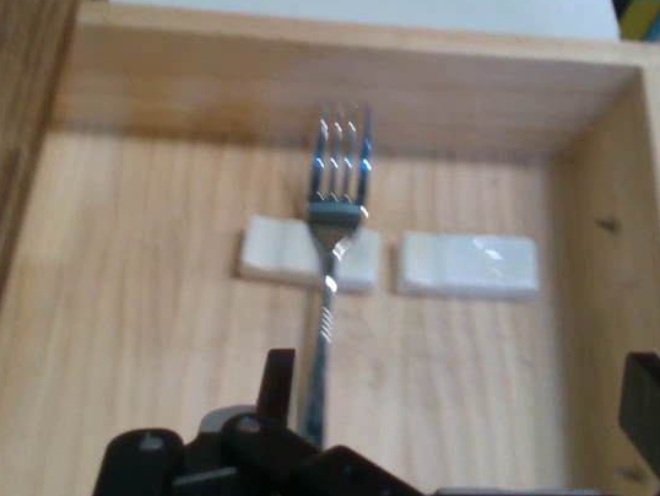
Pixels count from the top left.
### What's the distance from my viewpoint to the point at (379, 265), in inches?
The range from the camera to the point at (379, 265) is 16.5 inches.

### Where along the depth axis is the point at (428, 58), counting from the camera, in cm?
Seen from the camera, the point at (428, 58) lies at a depth of 37.8 centimeters.

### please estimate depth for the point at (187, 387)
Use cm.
Looking through the camera, the point at (187, 387) is about 38.3 centimeters away.

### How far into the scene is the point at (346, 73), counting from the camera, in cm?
The point at (346, 73) sits 39.0 centimeters from the camera.

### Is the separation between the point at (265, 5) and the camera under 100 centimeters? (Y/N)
Y

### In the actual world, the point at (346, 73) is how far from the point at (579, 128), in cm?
From the point at (346, 73) to the point at (579, 128) it is 14.2 centimeters.

